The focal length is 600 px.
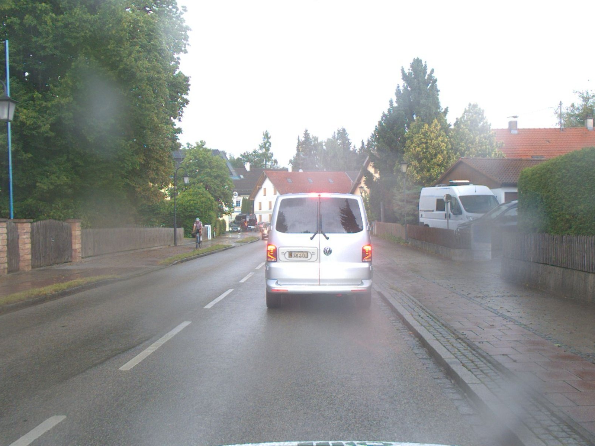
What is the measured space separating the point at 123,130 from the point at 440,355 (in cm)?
2152

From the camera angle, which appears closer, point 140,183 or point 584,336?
point 584,336

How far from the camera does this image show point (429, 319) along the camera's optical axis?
8741 millimetres

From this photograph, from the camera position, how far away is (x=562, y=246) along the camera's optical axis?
11.2m

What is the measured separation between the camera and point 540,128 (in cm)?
4394

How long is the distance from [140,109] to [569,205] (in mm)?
17412

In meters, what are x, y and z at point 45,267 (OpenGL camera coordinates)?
(-7.97, -1.35, -19.25)

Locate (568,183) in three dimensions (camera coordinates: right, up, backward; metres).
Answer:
(4.96, 0.69, -10.84)

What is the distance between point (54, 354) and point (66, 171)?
15175 mm

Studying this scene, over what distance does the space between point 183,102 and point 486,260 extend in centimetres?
2076

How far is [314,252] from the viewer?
32.3ft

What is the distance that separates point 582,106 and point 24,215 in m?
69.2

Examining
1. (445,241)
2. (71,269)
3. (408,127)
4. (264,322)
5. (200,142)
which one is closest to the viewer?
(264,322)

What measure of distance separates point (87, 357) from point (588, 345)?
5696 mm

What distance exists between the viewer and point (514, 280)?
13.5 m

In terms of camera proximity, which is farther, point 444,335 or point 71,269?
point 71,269

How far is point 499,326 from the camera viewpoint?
7.88 metres

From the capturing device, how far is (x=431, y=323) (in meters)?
8.34

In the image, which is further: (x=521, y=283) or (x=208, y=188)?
(x=208, y=188)

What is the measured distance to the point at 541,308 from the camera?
370 inches

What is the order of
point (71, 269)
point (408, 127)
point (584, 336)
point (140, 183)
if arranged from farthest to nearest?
1. point (408, 127)
2. point (140, 183)
3. point (71, 269)
4. point (584, 336)

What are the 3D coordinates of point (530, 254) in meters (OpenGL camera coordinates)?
(5.03, -0.65, -12.86)

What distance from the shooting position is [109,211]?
2654cm
